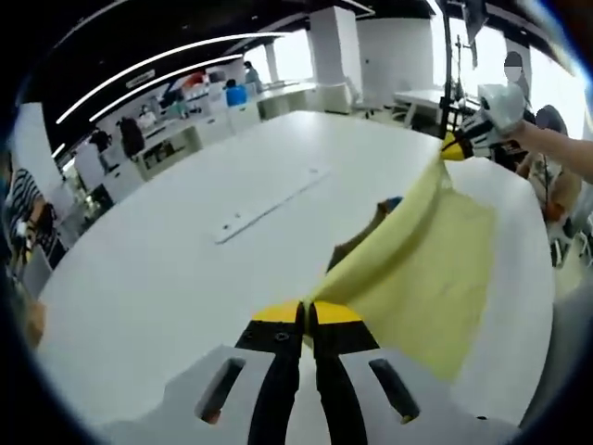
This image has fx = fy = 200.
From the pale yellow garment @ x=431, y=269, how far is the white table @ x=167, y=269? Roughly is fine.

400mm

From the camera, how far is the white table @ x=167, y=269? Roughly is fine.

269mm

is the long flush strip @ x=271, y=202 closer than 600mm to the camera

Yes

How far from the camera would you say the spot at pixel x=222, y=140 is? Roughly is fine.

758mm

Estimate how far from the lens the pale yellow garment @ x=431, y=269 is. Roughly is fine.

201mm

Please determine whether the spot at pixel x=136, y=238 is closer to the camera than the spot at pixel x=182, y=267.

No

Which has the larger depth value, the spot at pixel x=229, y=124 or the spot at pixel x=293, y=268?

The spot at pixel x=229, y=124

